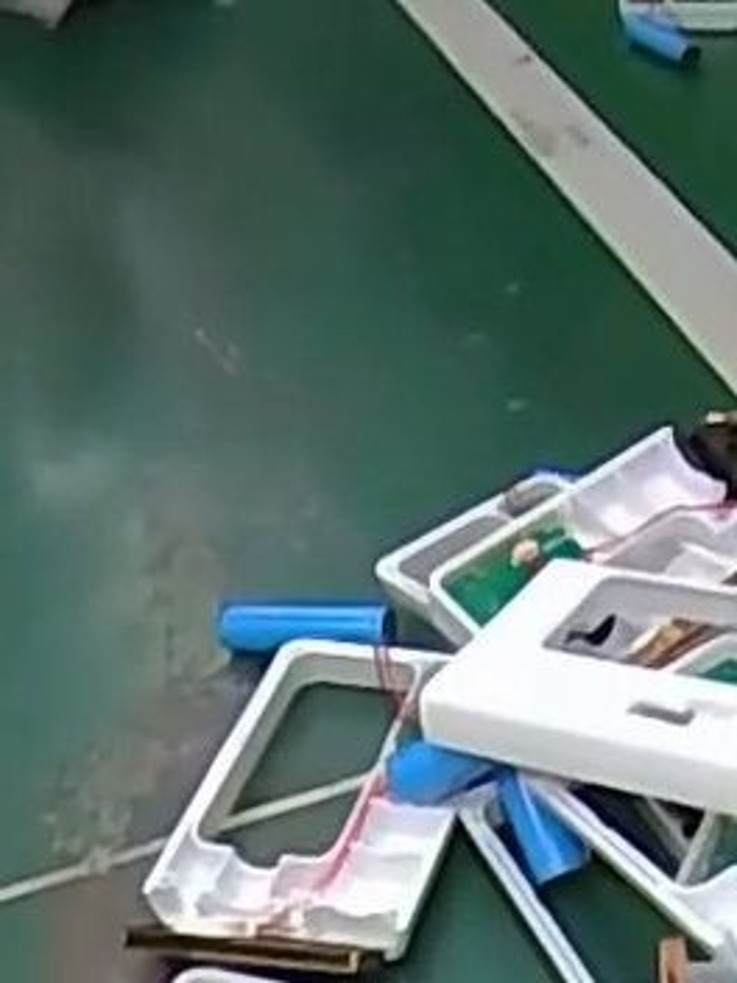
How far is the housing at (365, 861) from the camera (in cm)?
44.3
